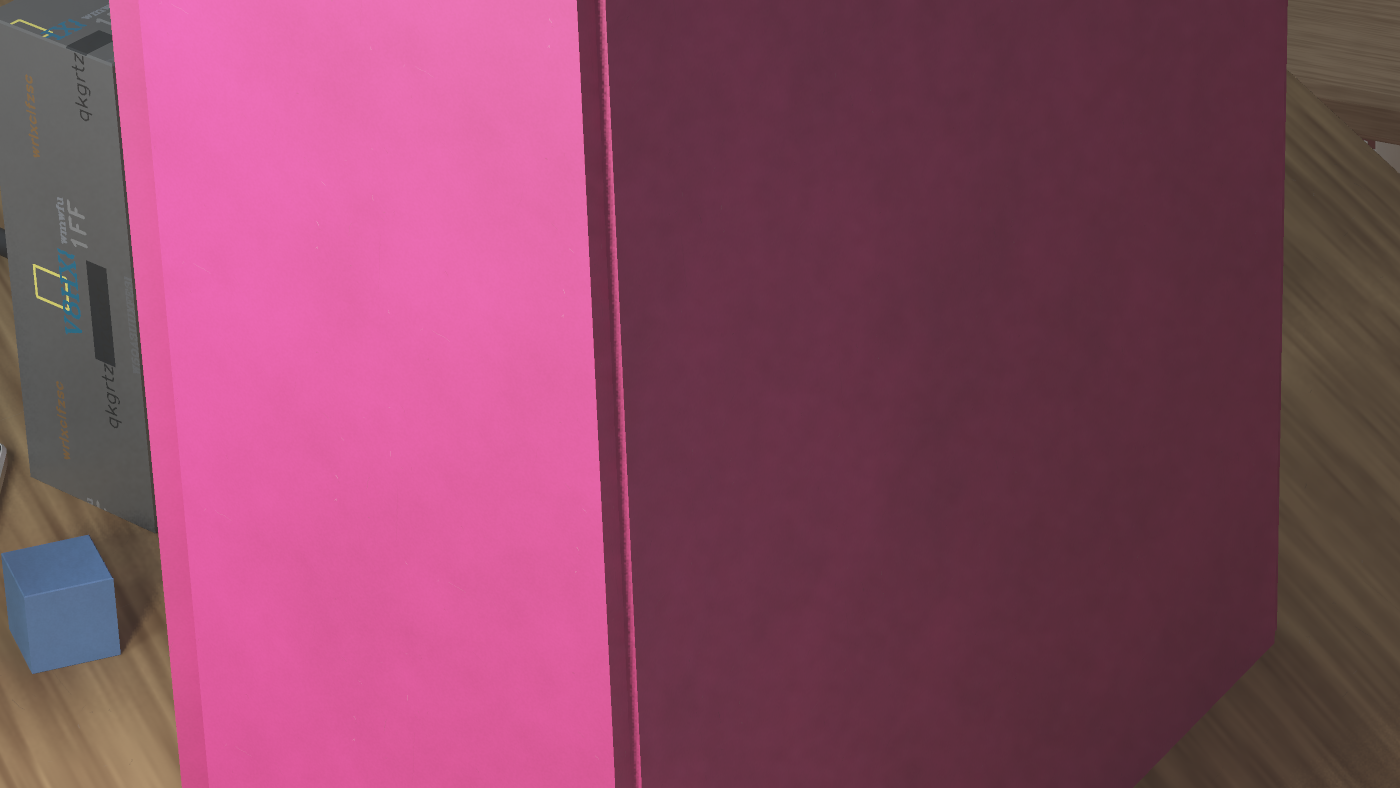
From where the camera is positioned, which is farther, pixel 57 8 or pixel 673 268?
pixel 57 8

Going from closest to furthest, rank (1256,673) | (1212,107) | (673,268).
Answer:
(673,268) → (1212,107) → (1256,673)

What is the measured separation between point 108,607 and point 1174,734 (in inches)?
15.20

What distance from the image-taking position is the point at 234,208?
171.2 centimetres

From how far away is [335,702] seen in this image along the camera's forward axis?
1.782m

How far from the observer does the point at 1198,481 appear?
2035 mm

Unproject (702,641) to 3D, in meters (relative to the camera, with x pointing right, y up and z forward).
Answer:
(0.001, -0.073, 1.751)

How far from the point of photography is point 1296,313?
2.336m

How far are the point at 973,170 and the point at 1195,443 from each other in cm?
23.0

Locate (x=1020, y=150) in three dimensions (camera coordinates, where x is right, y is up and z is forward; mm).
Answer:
(100, 76, 1854)

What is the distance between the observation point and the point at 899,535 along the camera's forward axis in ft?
6.058

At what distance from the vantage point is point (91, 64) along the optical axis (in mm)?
2129

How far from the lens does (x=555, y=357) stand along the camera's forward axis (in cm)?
167.0

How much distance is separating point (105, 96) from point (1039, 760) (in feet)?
1.402

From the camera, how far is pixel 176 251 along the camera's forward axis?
173.3cm

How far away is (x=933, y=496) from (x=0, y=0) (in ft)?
2.871

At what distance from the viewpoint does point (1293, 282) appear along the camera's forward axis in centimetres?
235.8

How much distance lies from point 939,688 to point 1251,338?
217 mm

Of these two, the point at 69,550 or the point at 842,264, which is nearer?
the point at 842,264

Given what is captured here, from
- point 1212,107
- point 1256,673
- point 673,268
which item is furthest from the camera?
point 1256,673

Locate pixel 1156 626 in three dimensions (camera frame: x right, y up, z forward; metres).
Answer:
(0.156, -0.080, 2.034)

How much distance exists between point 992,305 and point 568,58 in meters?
0.285
